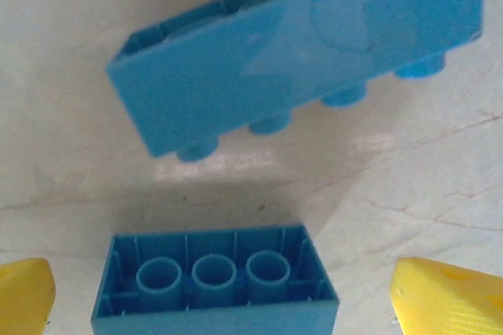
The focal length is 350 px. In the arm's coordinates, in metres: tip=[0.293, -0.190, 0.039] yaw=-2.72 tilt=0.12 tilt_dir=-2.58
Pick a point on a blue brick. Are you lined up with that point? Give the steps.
Blue brick: pixel (295, 46)
Spot straight below the gripper: (222, 276)
Gap right in the picture ≈ 0.011 m
Gap up in the picture ≈ 0.062 m
Picture right, in the arm's axes = (cos(yaw), sin(yaw)) = (cos(-2.72), sin(-2.72)) = (-0.912, -0.409)
Picture up, in the arm's axes = (-sin(yaw), cos(yaw)) = (0.409, -0.912)
Move = gap right * picture right + gap up * picture up = 0.011 * (-0.912, -0.409) + 0.062 * (0.409, -0.912) = (0.015, -0.061) m
New position = tip + move = (0.293, -0.190) + (0.015, -0.061) = (0.308, -0.251) m
Distance to move = sqrt(0.015^2 + (-0.061)^2) = 0.063 m
Lined up (within 0.02 m)? 0.063 >= 0.02, so no
